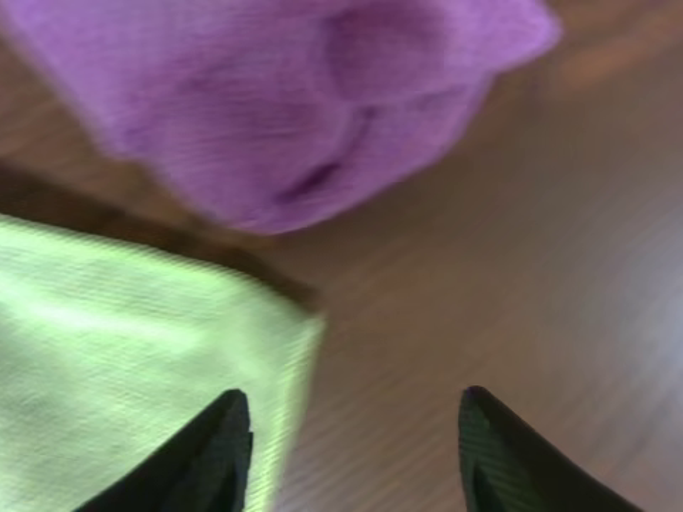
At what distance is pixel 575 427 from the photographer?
0.200 m

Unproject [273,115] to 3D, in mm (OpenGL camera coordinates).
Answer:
(-22, 45, -148)

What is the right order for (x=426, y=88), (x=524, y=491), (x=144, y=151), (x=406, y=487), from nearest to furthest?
(x=524, y=491)
(x=144, y=151)
(x=426, y=88)
(x=406, y=487)

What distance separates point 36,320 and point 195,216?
6.7cm

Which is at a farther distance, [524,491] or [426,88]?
[426,88]

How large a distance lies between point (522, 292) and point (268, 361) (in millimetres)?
113

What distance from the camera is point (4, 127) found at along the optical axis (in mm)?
168

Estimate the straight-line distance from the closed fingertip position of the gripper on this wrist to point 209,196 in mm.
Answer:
87

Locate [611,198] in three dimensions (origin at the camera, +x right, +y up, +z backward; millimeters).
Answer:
(125, 27, -210)

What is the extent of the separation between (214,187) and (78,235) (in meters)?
0.064

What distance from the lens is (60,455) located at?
0.549 feet

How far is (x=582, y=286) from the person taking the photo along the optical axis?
20.5cm

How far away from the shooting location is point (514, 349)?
0.650ft

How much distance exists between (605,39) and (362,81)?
0.451 feet

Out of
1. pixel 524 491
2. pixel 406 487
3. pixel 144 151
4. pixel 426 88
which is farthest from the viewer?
pixel 406 487

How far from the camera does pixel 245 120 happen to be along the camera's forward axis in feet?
0.476

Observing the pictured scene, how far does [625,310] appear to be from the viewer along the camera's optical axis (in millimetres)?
208

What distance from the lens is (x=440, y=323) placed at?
195mm

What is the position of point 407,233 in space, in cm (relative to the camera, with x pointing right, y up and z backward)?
(2.8, 0.9, -19.4)

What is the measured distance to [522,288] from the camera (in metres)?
0.201

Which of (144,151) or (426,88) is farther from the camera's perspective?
(426,88)

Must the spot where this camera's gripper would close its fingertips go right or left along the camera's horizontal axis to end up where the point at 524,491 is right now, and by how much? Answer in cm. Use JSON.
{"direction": "right", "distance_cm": 2.3}

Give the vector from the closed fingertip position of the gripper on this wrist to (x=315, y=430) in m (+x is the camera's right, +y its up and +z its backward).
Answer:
(-0.012, -0.035, -0.089)

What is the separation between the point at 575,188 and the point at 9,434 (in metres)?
0.248

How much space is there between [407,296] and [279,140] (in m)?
0.085

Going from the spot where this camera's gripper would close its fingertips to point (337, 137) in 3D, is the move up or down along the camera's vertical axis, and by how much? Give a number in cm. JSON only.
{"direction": "up", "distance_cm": 7.4}
